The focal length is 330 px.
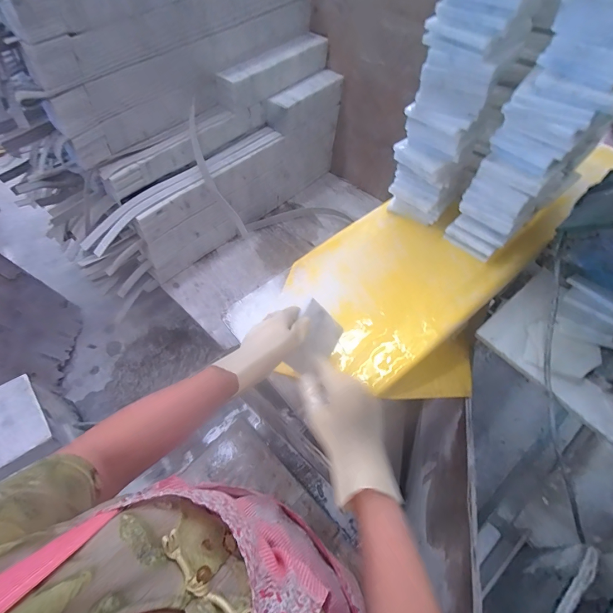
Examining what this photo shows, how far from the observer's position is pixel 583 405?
58.5 cm

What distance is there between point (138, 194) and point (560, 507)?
5.730 ft

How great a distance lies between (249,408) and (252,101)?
117.9 centimetres

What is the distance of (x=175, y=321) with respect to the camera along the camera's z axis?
60.30 inches

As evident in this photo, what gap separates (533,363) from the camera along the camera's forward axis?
2.054 ft

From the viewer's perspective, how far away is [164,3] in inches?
39.07

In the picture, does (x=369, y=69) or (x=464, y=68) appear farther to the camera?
(x=369, y=69)

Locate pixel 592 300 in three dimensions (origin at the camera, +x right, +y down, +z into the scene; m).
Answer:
(0.554, -0.011, 0.647)

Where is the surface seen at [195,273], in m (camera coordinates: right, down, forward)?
(-0.463, -0.136, 1.388)

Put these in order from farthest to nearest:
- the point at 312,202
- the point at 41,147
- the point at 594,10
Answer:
the point at 312,202 > the point at 41,147 > the point at 594,10

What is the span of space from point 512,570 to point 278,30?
5.938 ft

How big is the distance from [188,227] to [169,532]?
1.180m

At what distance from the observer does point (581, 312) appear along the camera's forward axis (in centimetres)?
63.0

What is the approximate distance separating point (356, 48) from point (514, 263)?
115.2cm

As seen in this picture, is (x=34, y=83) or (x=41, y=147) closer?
(x=34, y=83)

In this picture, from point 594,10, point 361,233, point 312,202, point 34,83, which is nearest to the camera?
point 594,10

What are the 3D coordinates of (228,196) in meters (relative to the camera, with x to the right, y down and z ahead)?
(-0.306, -0.431, 1.312)

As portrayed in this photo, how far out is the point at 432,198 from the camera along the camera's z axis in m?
0.665

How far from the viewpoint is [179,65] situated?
111.6cm

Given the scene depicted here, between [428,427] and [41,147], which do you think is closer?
[428,427]

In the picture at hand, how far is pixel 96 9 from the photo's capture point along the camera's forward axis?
0.880 m

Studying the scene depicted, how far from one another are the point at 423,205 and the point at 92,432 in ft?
2.184

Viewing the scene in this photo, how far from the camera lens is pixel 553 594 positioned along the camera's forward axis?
0.573 m
